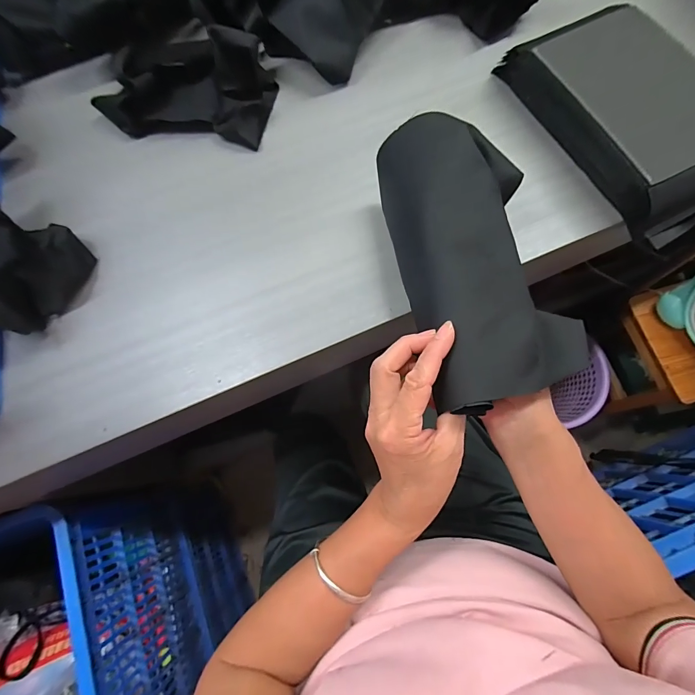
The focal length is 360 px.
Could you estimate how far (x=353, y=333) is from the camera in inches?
16.25

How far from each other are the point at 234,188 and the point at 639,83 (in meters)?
0.529

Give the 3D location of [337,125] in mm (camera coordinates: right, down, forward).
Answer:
(-13, -299, 481)

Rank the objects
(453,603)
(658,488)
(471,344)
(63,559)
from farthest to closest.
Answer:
(658,488), (63,559), (453,603), (471,344)

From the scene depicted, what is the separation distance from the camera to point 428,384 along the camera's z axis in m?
0.249

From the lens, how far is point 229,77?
0.463m

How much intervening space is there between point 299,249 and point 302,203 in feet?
0.203

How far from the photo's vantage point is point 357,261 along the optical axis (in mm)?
444

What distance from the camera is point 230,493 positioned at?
101.6 cm

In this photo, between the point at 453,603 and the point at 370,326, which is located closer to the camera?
the point at 453,603

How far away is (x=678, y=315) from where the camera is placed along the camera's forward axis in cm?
67.0

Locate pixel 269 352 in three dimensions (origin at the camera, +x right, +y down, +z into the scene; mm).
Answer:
(-88, 6, 405)

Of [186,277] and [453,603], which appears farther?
[186,277]

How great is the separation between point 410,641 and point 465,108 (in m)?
0.595

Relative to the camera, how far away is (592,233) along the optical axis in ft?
1.423

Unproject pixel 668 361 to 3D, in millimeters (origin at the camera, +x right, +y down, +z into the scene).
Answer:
(613, 27, 683)

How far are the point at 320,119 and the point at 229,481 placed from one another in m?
0.921

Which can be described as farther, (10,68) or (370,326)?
(10,68)

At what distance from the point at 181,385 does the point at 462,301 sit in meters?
0.307

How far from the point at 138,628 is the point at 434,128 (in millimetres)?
796

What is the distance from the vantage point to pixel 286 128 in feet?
1.595

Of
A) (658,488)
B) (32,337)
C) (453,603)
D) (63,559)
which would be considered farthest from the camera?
(658,488)

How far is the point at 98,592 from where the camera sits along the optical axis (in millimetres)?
514
